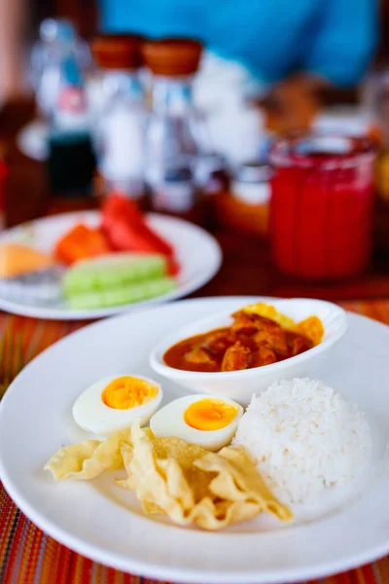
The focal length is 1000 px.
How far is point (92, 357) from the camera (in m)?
0.652
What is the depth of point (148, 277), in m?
0.753
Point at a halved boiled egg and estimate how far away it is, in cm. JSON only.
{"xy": [198, 420], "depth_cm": 57.9}
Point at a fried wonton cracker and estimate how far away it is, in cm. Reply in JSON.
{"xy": [196, 483], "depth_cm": 53.1}
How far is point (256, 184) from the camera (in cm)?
86.6
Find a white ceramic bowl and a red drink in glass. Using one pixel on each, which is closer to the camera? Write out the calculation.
White ceramic bowl: at (257, 374), depth ≈ 58.5 cm
Red drink in glass: at (322, 205), depth ≈ 74.5 cm
Compare the depths: 58.5 < 74.5
Closer: white ceramic bowl
